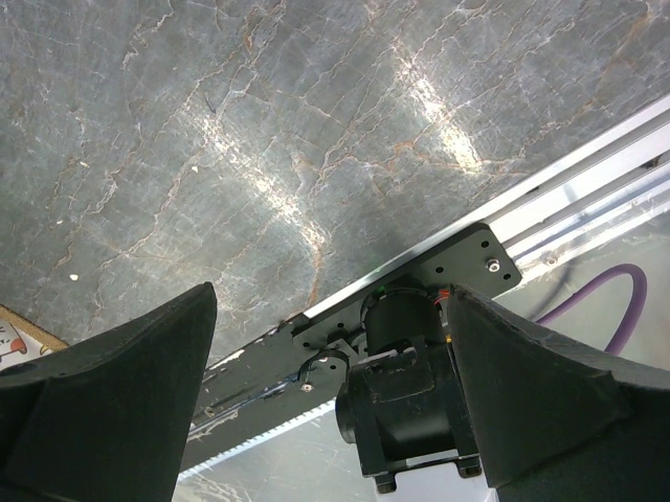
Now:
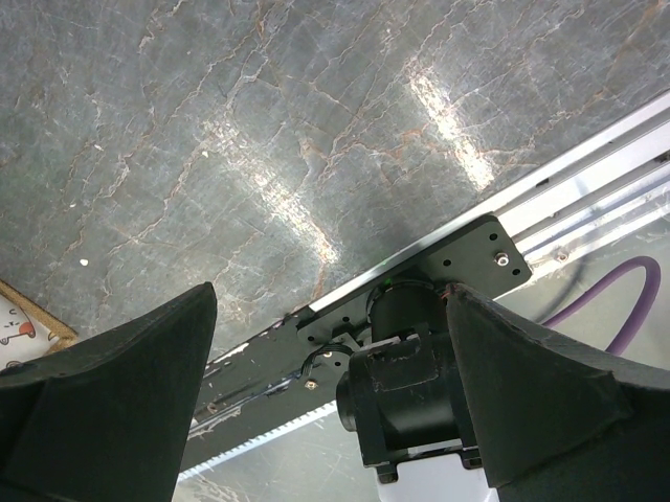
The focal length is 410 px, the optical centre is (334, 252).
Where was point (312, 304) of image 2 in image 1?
[306, 311]
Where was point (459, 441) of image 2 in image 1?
[454, 451]
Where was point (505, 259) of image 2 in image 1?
[496, 265]
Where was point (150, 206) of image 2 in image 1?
[140, 221]
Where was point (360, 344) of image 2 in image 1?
[355, 349]
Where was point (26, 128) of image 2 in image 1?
[7, 146]
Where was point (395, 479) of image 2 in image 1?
[393, 489]
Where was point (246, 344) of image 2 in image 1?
[242, 351]
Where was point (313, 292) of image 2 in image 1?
[307, 300]
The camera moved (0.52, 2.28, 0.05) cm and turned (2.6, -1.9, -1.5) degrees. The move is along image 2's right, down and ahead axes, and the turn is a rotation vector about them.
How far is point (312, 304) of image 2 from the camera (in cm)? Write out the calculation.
Same point in image 1: (306, 311)
Lens distortion: small
With the camera's turn undone = (306, 311) rotated by (-2.6, 1.9, 1.5) degrees = (318, 329)
Parallax in y = 329 - 304 = 25 px
Pixels from centre = 329 - 252 = 77 px
Depth = (focal length × move down - pixels from centre × move ahead) / parallax = (410 × 2.28 - 77 × 0.05) / 25 = (934.8 - 3.85) / 25 = 930.95 / 25 = 37.2 cm
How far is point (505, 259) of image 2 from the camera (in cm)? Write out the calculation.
Same point in image 1: (496, 265)
Lens distortion: small
With the camera's turn undone = (496, 265) rotated by (-2.6, 1.9, 1.5) degrees = (512, 288)
Parallax in y = 288 - 259 = 29 px
Pixels from centre = 288 - 252 = 36 px
Depth = (focal length × move down - pixels from centre × move ahead) / parallax = (410 × 2.28 - 36 × 0.05) / 29 = (934.8 - 1.8) / 29 = 933 / 29 = 32.2 cm
